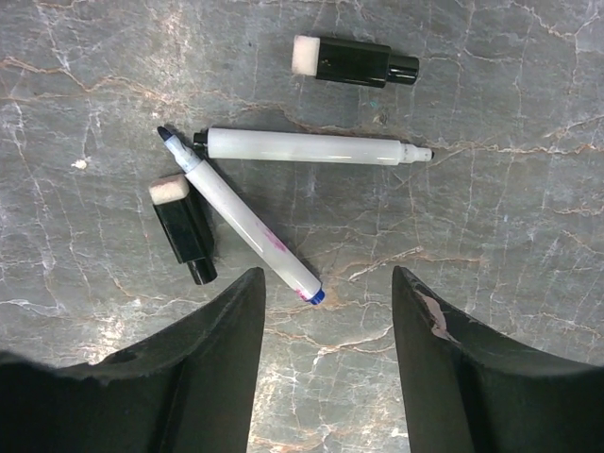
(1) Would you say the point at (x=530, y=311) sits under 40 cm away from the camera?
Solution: yep
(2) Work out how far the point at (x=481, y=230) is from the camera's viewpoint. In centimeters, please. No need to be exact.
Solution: 16 cm
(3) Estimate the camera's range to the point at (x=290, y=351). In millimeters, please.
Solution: 183 mm
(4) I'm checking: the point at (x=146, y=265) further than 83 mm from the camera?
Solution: yep
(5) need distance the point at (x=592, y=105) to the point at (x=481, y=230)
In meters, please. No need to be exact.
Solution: 0.06 m
